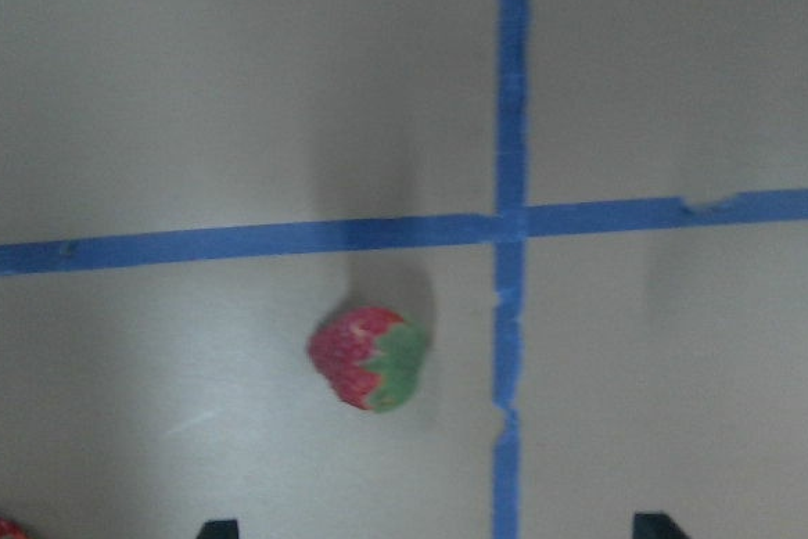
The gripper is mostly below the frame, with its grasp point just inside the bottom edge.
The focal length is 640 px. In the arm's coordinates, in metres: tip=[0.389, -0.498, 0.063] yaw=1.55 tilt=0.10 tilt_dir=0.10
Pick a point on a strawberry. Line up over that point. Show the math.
Strawberry: pixel (367, 352)
Going straight down, the gripper lands at: (417, 432)
Gap right in the image ≈ -0.016 m
Gap up in the image ≈ 0.038 m
Image right, in the arm's axes = (cos(yaw), sin(yaw)) = (cos(1.55), sin(1.55)) = (0.021, 1.000)
Image up, in the arm's axes = (-sin(yaw), cos(yaw)) = (-1.000, 0.021)
Move = gap right × image right + gap up × image up = -0.016 × (0.021, 1.000) + 0.038 × (-1.000, 0.021) = (-0.038, -0.015) m
Goal = tip + move = (0.389, -0.498) + (-0.038, -0.015) = (0.351, -0.513) m
Length of the move = √((-0.038)² + (-0.015)²) = 0.041 m
Lined up already (within 0.02 m)? 0.041 ≥ 0.02, so no
